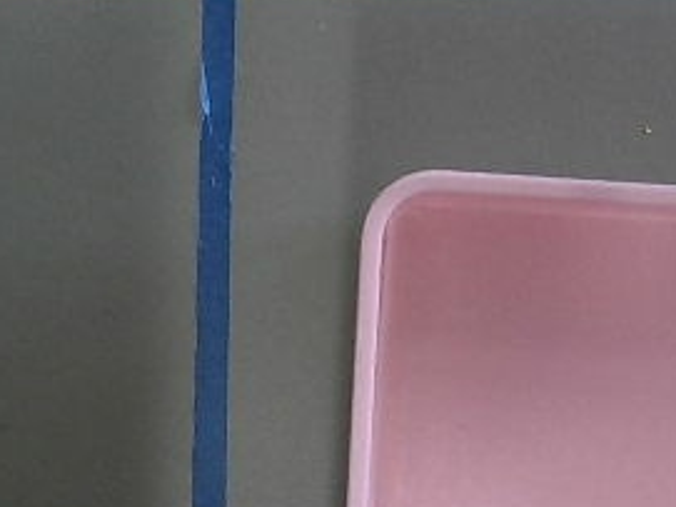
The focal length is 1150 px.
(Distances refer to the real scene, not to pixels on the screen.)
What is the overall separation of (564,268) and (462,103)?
0.186 feet

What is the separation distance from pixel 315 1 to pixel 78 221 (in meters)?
0.10

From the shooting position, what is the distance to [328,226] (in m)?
0.35

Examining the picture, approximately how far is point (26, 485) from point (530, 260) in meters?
0.17

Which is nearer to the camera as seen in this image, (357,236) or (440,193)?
(440,193)

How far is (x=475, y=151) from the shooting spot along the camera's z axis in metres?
0.34

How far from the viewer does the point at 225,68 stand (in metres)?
0.34

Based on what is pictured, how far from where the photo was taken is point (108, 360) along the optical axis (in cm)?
34.9

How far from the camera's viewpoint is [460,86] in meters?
0.34

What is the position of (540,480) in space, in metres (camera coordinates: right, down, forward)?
(0.059, 0.066, 0.351)

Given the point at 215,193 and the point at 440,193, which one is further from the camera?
the point at 215,193

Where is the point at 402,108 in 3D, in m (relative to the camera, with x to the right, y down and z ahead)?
(0.019, -0.043, 0.343)

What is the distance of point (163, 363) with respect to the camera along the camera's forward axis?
1.146 feet

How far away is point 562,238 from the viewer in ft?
1.13

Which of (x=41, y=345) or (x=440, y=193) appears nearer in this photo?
(x=440, y=193)

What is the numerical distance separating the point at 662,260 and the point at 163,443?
0.515ft

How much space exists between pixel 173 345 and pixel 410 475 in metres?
0.08

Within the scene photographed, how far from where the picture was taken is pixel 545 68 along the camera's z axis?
13.46 inches

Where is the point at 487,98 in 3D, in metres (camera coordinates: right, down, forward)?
(0.044, -0.046, 0.343)

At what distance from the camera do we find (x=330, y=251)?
0.35m

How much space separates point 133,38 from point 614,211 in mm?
151
